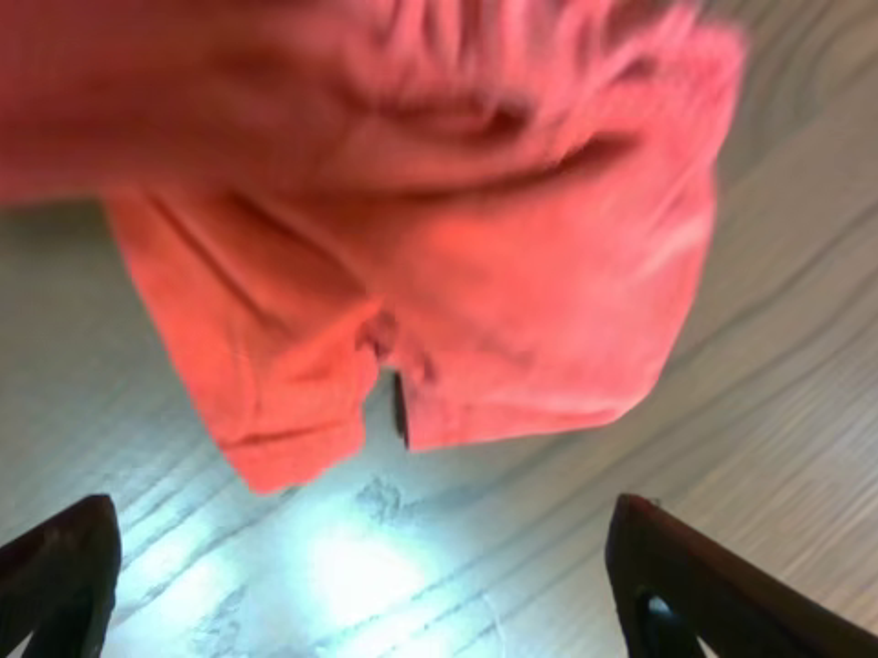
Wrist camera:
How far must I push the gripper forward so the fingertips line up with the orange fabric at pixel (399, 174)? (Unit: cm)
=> 11.4 cm
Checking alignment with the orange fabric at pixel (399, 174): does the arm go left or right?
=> right
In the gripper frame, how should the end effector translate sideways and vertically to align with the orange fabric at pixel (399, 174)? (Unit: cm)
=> right 1.1 cm, up 3.8 cm
